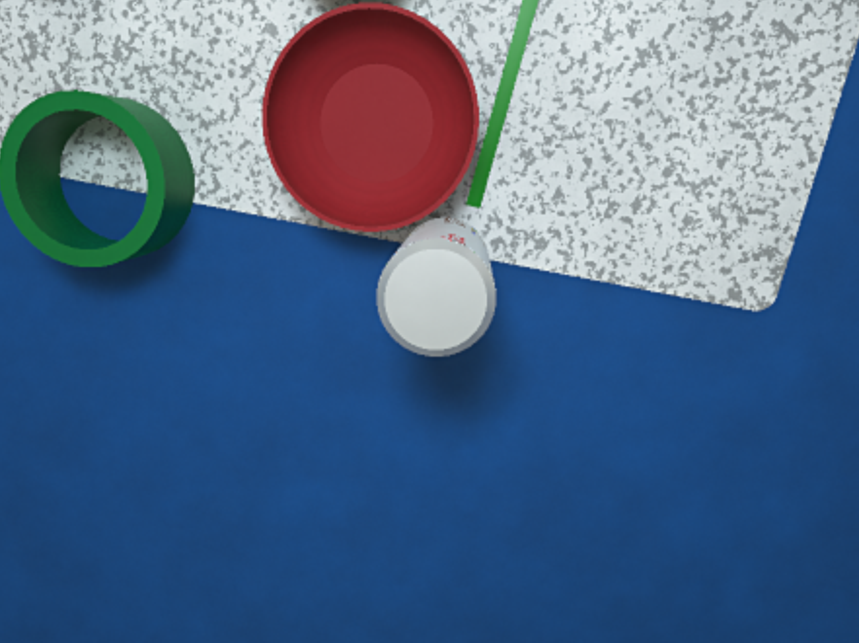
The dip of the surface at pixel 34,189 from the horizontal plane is 90 deg.
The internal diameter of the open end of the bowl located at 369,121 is 11.3 cm.
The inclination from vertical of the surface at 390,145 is 90 deg.
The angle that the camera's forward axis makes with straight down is 12 deg.
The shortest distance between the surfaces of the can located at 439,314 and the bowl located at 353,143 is 0.4 cm.
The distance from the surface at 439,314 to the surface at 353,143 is 16.1 cm.
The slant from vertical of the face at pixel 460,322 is 90 deg.
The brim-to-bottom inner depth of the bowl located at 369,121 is 3.3 cm.
